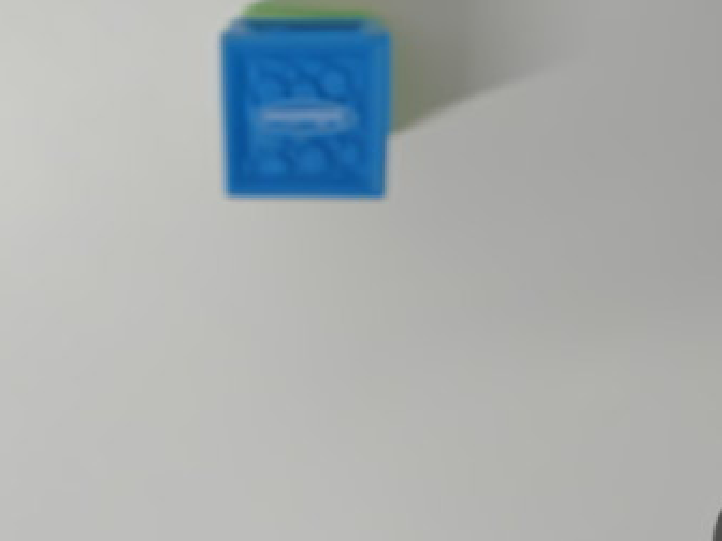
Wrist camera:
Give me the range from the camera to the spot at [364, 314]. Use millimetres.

477 millimetres

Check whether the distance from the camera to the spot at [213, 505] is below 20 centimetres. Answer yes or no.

no

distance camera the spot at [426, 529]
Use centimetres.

51.3 centimetres

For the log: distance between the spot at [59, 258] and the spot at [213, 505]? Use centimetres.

13.6 centimetres

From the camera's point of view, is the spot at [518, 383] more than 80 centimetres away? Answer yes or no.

no

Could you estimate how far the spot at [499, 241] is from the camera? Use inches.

18.4 inches

